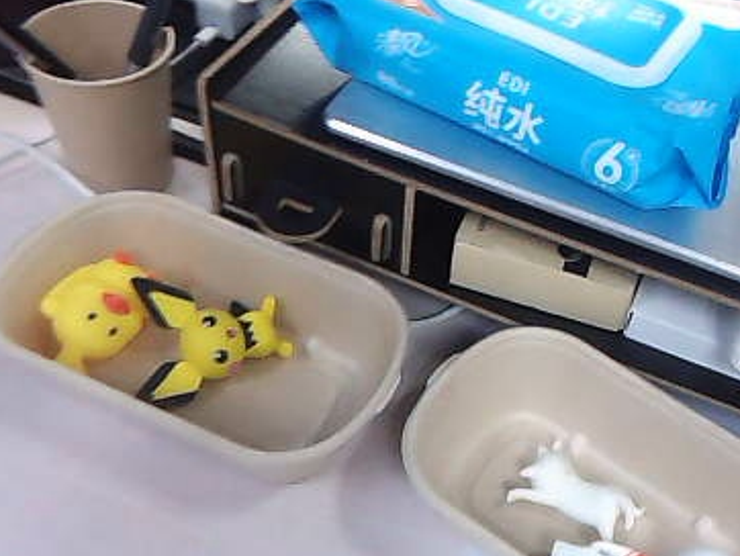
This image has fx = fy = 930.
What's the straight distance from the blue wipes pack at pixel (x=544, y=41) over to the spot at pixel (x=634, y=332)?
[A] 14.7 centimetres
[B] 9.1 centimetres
A
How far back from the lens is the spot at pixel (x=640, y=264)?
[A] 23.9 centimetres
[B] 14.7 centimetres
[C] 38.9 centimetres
C
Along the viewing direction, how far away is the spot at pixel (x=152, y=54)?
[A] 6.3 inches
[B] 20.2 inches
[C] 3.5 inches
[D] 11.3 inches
B
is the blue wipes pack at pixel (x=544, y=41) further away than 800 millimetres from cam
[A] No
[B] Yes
A
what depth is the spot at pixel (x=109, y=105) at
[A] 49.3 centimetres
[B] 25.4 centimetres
A
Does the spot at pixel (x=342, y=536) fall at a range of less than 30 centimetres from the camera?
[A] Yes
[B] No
B
